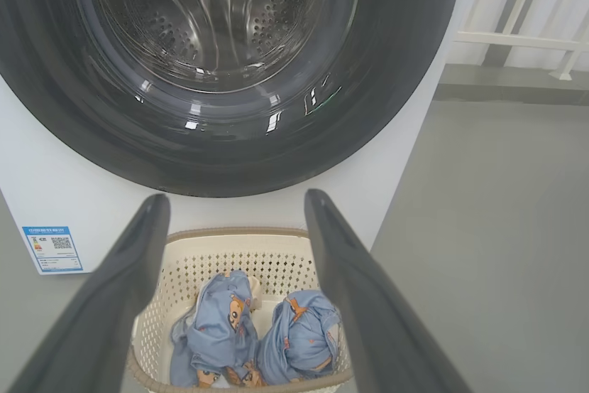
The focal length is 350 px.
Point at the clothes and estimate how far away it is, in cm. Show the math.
Pixel: (249, 333)
Edge pixels: (172, 328), (255, 328)
Size in pixels = 255 - 172 = 83 px
True size ≈ 12.4 cm
Distance = focal length × true size / size in pixels = 350 × 12.4 / 83 = 52.3 cm
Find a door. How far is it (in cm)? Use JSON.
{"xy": [6, 67], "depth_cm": 36.2}
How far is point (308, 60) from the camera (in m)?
0.454
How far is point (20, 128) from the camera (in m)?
0.432
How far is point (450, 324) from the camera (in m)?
0.602
